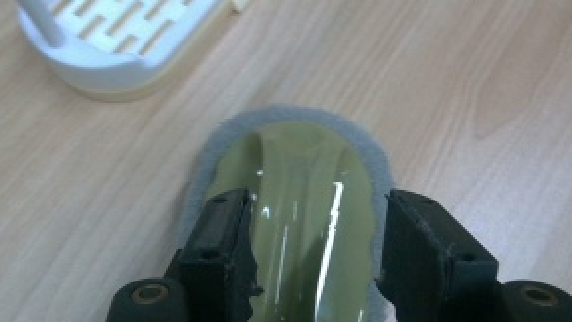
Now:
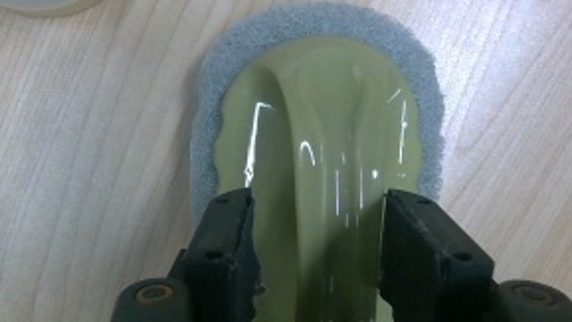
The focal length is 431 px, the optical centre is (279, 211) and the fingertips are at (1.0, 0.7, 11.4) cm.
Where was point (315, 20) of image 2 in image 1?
[298, 116]
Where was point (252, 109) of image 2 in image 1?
[239, 171]
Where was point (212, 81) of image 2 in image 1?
[214, 147]
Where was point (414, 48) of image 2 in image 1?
[372, 146]
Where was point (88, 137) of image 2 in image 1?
[107, 187]
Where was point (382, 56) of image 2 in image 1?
[347, 143]
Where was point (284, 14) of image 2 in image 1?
[276, 110]
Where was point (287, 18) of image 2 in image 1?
[278, 113]
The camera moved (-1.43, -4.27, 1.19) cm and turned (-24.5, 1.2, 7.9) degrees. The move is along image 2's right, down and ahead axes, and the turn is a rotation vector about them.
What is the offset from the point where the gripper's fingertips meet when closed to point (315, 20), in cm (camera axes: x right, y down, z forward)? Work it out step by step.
Match in image 1: (298, 116)
Lens distortion: small
Without the rotation = (298, 116) rotated by (24.5, -1.2, -7.9) degrees = (261, -114)
Parallax in y = -114 − 20 = -134 px
Pixels from centre = -114 − 211 = -325 px
Depth = (focal length × move down − pixels from centre × move ahead) ÷ parallax = (431 × (-4.27) − (-325) × 1.19) ÷ (-134) = (-1840.37 − (-386.75)) ÷ (-134) = -1453.62 ÷ (-134) = 10.8 cm
Right of the camera = (x − centre x) × depth ÷ focal length = (315 − 279) × 10.8 ÷ 431 = 0.9 cm
Down from the camera = (y − centre y) × depth ÷ focal length = (20 − 211) × 10.8 ÷ 431 = -4.8 cm
Offset = (right, down, depth) − fingertips = (0.9, -4.8, 10.8) − (1.0, 0.7, 11.4) = (-0.1, -5.5, -0.6) cm
If I closed now, would that point be between the fingertips? no
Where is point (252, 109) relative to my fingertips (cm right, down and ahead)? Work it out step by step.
Match in image 1: (239, 171)
Lens distortion: small
Without the rotation = (239, 171) rotated by (24.5, -1.2, -7.9) degrees = (203, -28)
Parallax in y = -28 − 109 = -137 px
Pixels from centre = -28 − 211 = -239 px
Depth = (focal length × move down − pixels from centre × move ahead) ÷ parallax = (431 × (-4.27) − (-239) × 1.19) ÷ (-137) = (-1840.37 − (-284.41)) ÷ (-137) = -1555.96 ÷ (-137) = 11.4 cm
Right of the camera = (x − centre x) × depth ÷ focal length = (252 − 279) × 11.4 ÷ 431 = -0.7 cm
Down from the camera = (y − centre y) × depth ÷ focal length = (109 − 211) × 11.4 ÷ 431 = -2.7 cm
Offset = (right, down, depth) − fingertips = (-0.7, -2.7, 11.4) − (1.0, 0.7, 11.4) = (-1.7, -3.4, 0.0) cm
If I closed now, would that point be between the fingertips? no
